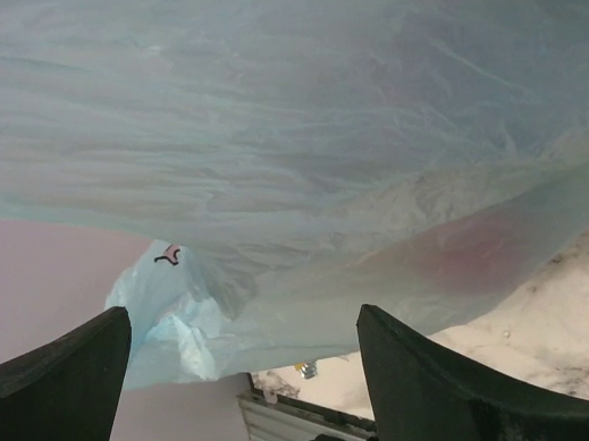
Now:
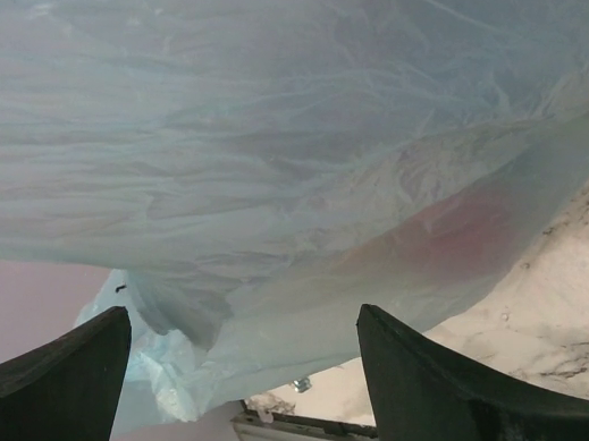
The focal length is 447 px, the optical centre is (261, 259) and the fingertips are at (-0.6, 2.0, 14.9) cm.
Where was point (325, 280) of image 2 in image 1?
[341, 277]
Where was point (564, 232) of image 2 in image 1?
[572, 264]
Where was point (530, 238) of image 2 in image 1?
[537, 264]
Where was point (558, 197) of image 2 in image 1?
[568, 230]
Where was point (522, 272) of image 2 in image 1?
[528, 295]
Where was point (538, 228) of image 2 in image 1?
[546, 255]
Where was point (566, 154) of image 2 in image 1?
[582, 192]
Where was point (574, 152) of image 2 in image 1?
out of view
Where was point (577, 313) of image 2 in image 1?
[574, 340]
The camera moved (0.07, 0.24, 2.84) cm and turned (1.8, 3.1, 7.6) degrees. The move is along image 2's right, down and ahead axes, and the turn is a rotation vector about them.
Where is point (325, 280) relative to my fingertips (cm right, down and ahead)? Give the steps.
In image 1: (341, 277)
Lens distortion: small
Without the rotation = (341, 277) rotated by (-1.8, -3.1, -7.6) degrees = (319, 282)
Shift in x = 319 - 325 = -6 px, too small to triangulate
Depth by eye: about 17.8 cm
Right of the camera = (x - centre x) * depth / focal length = (325 - 261) * 17.8 / 447 = 2.5 cm
Down from the camera = (y - centre y) * depth / focal length = (280 - 259) * 17.8 / 447 = 0.8 cm
Offset = (right, down, depth) - fingertips = (2.5, 0.8, 17.8) - (-0.6, 2.0, 14.9) = (3.1, -1.2, 2.9) cm
Is that point where the fingertips would close? no
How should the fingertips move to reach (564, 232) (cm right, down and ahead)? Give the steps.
In image 1: (572, 264)
Lens distortion: small
Without the rotation = (572, 264) rotated by (-1.8, -3.1, -7.6) degrees = (536, 239)
Shift in x = 536 - 564 = -28 px
Pixels from centre = 536 - 261 = 275 px
Depth = (focal length * move right - pixels from centre * move ahead) / shift = (447 * 0.07 - 275 * 2.84) / (-28) = (31.29 - 781) / (-28) = -749.71 / (-28) = 26.8 cm
Right of the camera: about 18.4 cm
Down from the camera: about -1.6 cm
Offset = (right, down, depth) - fingertips = (18.4, -1.6, 26.8) - (-0.6, 2.0, 14.9) = (19.0, -3.6, 11.9) cm
Is that point where the fingertips would close? no
